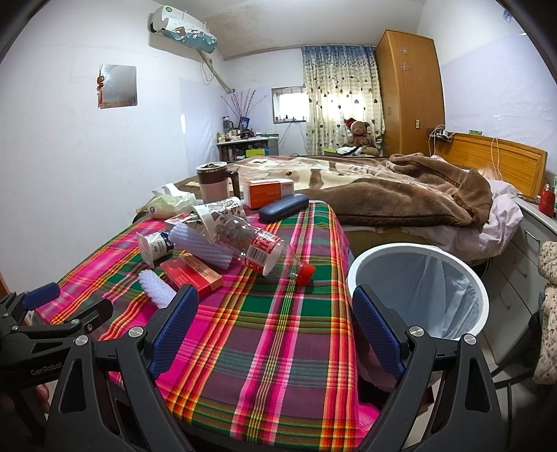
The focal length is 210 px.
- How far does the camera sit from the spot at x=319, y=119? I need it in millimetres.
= 2461
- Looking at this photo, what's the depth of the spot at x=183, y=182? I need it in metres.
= 1.09
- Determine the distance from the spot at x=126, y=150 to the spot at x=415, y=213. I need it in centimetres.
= 184
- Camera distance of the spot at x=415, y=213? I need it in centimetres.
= 63
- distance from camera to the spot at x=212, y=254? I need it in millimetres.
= 327
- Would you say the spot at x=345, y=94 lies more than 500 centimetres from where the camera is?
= no
